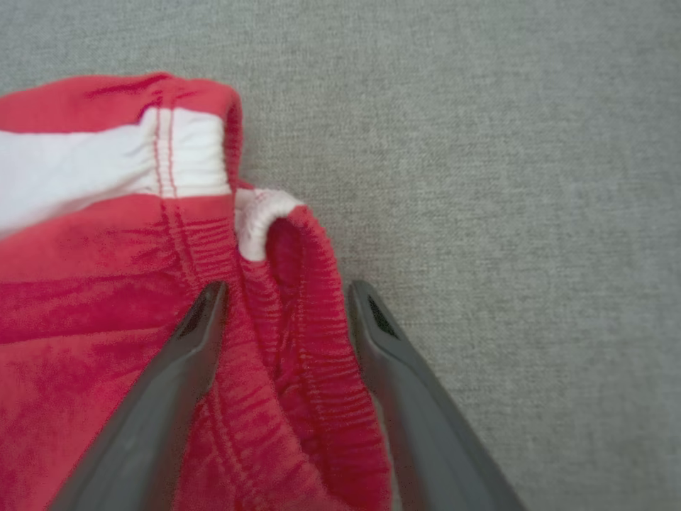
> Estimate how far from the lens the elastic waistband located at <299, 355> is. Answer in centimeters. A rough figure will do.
Around 10 centimeters
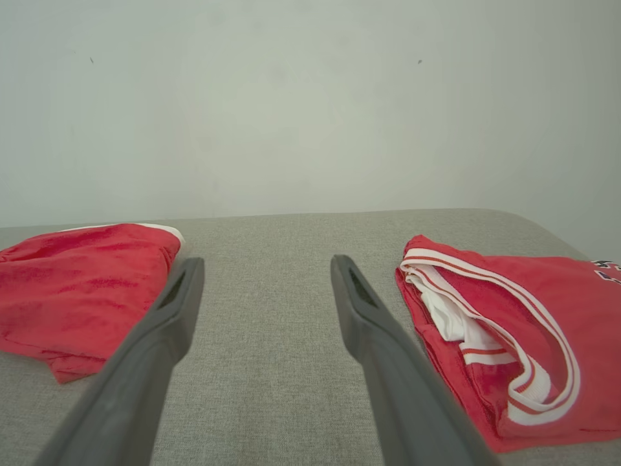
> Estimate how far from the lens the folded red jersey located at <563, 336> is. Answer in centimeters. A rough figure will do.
Around 22 centimeters
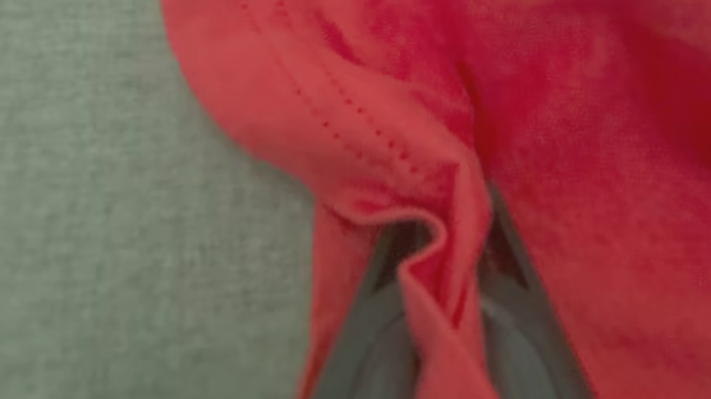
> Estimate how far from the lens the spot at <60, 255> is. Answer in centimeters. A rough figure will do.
Around 10 centimeters
